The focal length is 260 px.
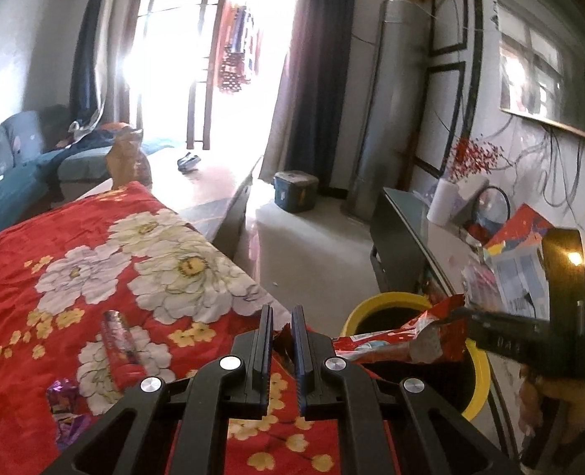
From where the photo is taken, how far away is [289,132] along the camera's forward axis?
1884mm

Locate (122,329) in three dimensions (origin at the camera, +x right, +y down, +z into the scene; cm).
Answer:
(-16.7, 8.9, 19.9)

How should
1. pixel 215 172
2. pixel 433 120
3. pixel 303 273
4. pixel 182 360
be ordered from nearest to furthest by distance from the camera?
pixel 182 360 → pixel 215 172 → pixel 303 273 → pixel 433 120

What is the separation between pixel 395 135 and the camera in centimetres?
160.7

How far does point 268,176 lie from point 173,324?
6.349ft

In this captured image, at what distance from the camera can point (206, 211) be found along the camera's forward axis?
0.813m

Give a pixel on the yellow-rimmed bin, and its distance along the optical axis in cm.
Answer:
[478,377], 28.2 cm

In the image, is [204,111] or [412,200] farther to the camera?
[204,111]

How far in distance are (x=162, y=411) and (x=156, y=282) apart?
0.270 meters

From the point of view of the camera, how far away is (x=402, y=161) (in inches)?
68.13

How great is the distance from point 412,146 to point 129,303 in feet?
6.441

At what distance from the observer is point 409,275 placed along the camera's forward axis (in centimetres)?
88.1

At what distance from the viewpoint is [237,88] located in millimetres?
2505

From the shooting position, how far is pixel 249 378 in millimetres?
69

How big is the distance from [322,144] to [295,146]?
21.6 centimetres

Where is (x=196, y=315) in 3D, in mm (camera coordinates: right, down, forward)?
(-105, 85, 258)

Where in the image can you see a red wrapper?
(392, 340)

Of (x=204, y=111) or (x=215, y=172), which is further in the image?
(x=204, y=111)

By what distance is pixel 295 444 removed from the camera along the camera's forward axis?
15.4cm
